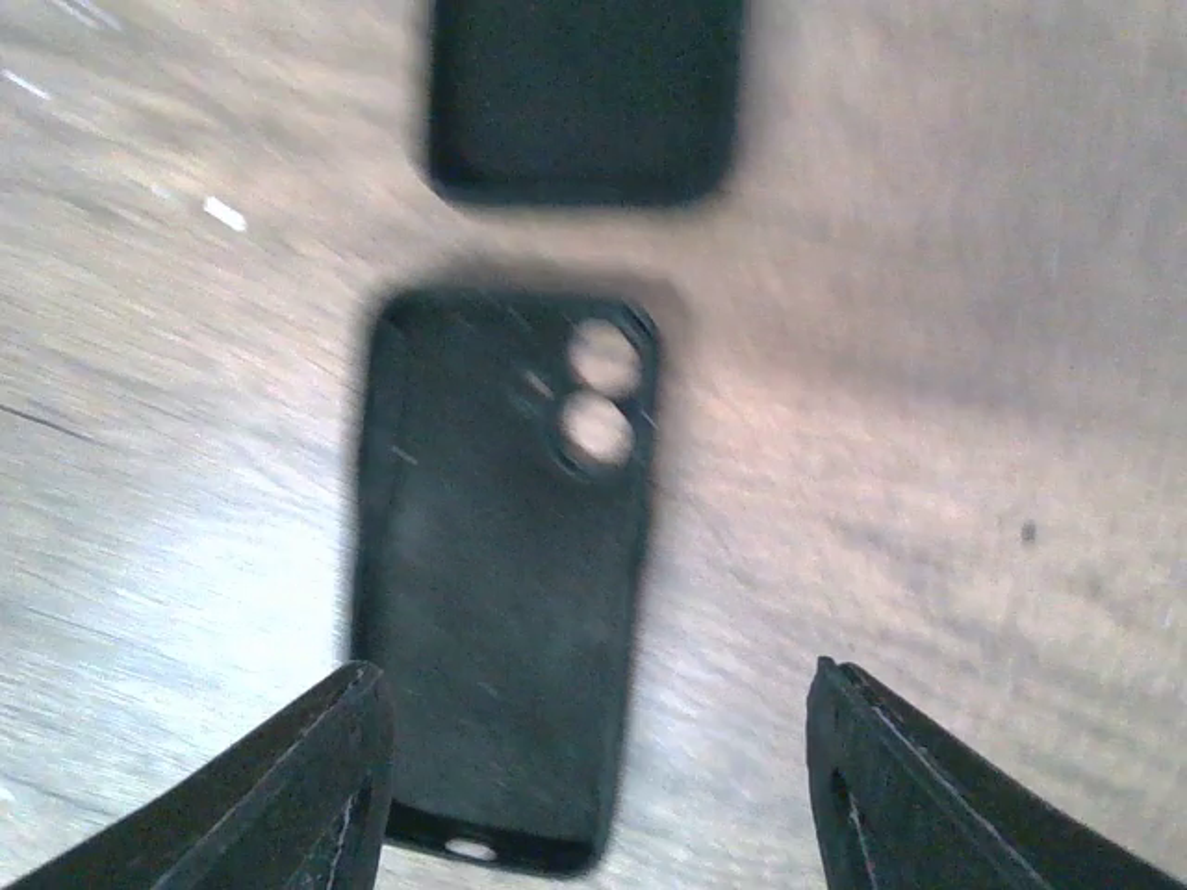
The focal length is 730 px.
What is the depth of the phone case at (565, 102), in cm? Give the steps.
Actual size ~ 7.4 cm
Edges: (429, 102), (737, 102)
Apparent size = 737 - 429 = 308 px
Distance = focal length * actual size / apparent size = 730 * 7.4 / 308 = 17.5 cm
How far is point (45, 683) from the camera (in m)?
0.223
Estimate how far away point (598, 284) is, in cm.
17.9
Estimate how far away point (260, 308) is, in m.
0.196
